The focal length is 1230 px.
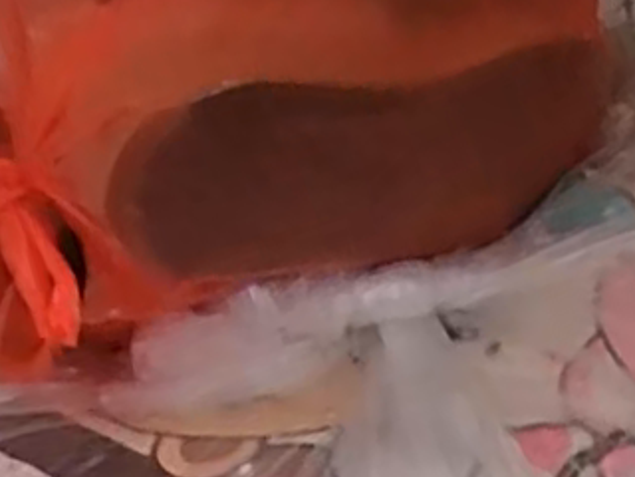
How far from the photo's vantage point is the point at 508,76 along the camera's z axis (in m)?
0.43

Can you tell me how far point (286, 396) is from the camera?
0.43 metres

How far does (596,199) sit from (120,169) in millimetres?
209

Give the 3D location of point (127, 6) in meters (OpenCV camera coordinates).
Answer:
(-0.060, -0.073, 0.385)

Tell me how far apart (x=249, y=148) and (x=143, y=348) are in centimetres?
9.5

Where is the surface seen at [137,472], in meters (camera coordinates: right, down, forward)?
(-0.058, 0.075, 0.396)

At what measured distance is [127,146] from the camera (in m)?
0.35

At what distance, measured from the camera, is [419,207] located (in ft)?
1.43

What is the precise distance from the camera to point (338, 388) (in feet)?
1.41

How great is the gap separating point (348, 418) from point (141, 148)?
0.13 meters

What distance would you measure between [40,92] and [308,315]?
123 mm

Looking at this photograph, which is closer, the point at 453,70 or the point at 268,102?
the point at 268,102

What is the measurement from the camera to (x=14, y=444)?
16.05 inches

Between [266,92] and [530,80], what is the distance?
0.410ft

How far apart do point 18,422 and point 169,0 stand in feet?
0.50

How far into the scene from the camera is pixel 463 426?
1.363 ft

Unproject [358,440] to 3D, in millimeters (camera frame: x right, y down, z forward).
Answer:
(13, 67, 411)

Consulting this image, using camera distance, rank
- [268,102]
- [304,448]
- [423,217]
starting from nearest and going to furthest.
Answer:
1. [268,102]
2. [304,448]
3. [423,217]

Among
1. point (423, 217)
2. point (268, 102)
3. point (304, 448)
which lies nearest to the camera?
point (268, 102)

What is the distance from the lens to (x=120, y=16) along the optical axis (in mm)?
384

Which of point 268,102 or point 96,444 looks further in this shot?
point 96,444

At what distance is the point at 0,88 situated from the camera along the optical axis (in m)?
0.40

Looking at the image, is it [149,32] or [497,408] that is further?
[497,408]
